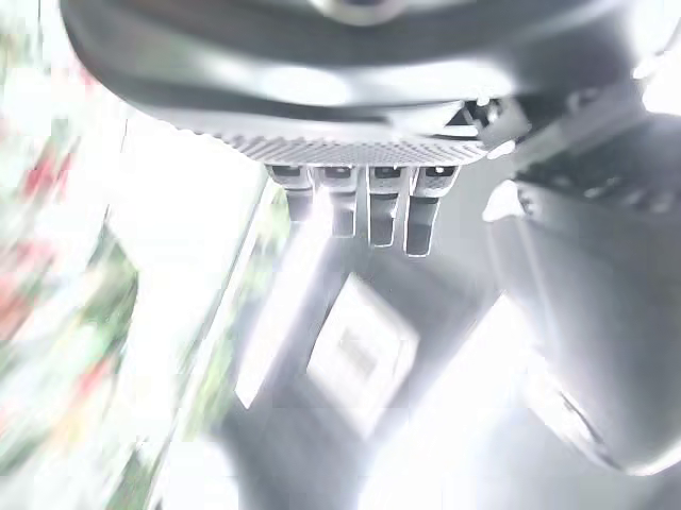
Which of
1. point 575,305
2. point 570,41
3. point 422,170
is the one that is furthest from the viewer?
point 422,170

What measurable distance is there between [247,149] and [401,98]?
40mm

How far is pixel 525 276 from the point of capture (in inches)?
2.85

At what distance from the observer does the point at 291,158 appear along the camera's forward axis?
0.084 metres

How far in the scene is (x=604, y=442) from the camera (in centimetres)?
6.8

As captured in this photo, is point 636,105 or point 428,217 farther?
point 428,217

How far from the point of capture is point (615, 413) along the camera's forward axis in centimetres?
6.4

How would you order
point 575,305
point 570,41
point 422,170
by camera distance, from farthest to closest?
1. point 422,170
2. point 575,305
3. point 570,41

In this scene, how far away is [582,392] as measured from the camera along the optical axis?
68 mm

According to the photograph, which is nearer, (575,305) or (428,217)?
(575,305)

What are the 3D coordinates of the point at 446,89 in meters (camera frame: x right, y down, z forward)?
(0.013, -0.026, 0.049)

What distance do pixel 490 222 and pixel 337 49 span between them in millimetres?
51

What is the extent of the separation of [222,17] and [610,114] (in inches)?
2.27

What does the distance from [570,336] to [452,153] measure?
1.83 inches

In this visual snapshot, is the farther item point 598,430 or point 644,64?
point 598,430

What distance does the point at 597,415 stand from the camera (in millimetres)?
67

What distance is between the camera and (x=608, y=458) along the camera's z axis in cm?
7.0

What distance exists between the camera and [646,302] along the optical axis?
53mm

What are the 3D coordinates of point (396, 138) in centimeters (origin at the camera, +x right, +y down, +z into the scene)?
(0.8, -2.5, 6.5)

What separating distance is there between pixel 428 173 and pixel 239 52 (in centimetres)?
9.7

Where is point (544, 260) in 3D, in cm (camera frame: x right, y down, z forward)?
(3.8, -0.1, 6.6)

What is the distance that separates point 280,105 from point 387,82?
1.8 centimetres

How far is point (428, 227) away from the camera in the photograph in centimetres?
15.8
